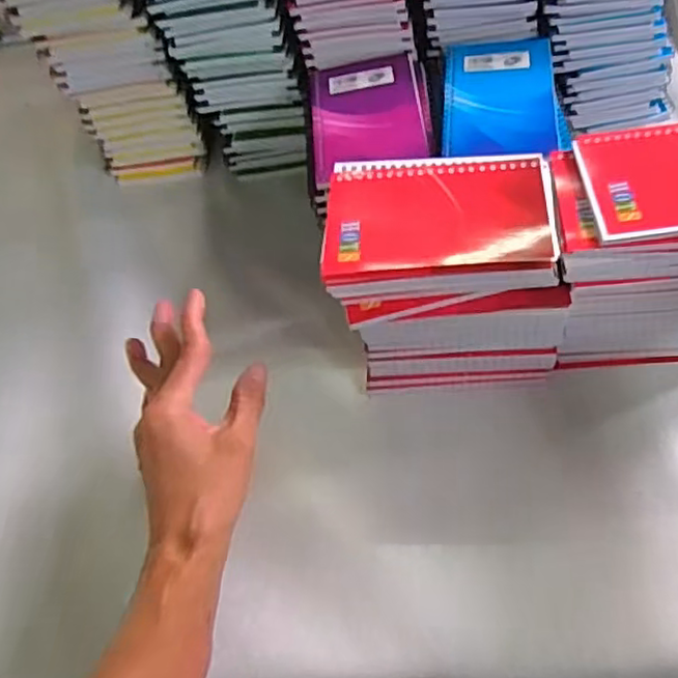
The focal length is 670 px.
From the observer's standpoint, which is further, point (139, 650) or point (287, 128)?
point (287, 128)

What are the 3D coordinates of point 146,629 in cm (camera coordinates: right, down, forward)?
(-8.8, 13.6, 34.3)

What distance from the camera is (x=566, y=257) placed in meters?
0.368

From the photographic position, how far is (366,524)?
442mm

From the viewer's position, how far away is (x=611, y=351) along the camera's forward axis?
1.479ft

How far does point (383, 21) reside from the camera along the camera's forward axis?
51.9cm

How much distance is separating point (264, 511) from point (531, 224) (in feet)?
0.836

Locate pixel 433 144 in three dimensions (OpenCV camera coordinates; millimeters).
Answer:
(69, -139, 468)

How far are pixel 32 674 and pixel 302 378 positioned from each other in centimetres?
24.5

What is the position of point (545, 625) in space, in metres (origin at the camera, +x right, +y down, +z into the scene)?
(0.120, 0.164, 0.381)

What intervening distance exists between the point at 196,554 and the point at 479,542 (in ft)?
0.558

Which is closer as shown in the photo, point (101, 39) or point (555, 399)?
point (555, 399)

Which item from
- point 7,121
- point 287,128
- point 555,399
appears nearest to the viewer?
point 555,399

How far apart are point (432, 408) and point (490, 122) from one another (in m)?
0.209

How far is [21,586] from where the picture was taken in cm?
48.1

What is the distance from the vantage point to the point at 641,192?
36.5 cm

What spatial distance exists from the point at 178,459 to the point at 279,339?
0.210 meters

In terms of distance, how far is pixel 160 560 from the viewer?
35.6cm

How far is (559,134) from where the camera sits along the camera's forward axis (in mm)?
452

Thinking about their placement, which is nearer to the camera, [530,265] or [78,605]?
[530,265]

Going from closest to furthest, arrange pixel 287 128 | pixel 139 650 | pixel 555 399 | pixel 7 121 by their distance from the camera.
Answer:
pixel 139 650
pixel 555 399
pixel 287 128
pixel 7 121

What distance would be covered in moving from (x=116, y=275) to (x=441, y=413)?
0.320 metres

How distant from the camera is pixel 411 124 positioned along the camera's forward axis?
1.578ft
